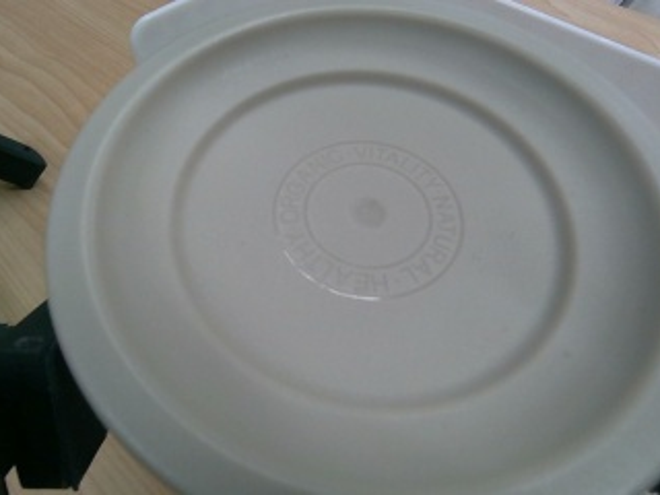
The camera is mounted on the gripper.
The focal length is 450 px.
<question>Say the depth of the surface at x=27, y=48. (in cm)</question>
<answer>It's roughly 30.3 cm from the lens.</answer>
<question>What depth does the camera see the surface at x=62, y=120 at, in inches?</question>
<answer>The surface at x=62, y=120 sits about 10.4 in away.</answer>
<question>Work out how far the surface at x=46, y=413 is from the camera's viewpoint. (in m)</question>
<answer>Maybe 0.060 m.</answer>
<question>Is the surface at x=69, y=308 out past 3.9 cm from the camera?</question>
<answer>yes</answer>
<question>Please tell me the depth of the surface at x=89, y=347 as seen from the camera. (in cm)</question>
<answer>It's 5.8 cm away.</answer>
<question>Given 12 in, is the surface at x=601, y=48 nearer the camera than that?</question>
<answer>yes</answer>
